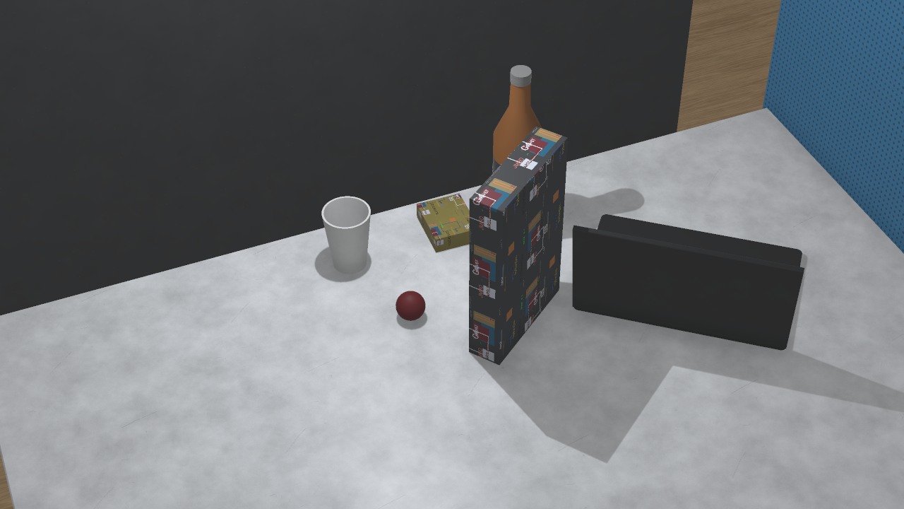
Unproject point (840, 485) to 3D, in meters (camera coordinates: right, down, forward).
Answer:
(0.509, 0.302, 1.909)

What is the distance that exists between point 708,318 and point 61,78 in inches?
41.90

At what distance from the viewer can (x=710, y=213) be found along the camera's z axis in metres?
2.305

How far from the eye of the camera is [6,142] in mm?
2320

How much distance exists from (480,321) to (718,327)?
0.345m

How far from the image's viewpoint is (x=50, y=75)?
227.3 centimetres

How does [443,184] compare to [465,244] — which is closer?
[465,244]

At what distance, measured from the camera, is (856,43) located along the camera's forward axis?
2203 millimetres

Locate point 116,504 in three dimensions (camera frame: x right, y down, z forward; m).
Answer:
(-0.435, 0.324, 1.894)

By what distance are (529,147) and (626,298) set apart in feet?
0.919

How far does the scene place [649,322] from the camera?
2121 mm

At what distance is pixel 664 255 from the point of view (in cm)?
197.7

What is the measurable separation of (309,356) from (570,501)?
1.447ft

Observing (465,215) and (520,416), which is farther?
(465,215)

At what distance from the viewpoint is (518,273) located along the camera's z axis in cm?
200.2

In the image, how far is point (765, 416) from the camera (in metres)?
1.996

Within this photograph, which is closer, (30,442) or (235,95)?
(30,442)
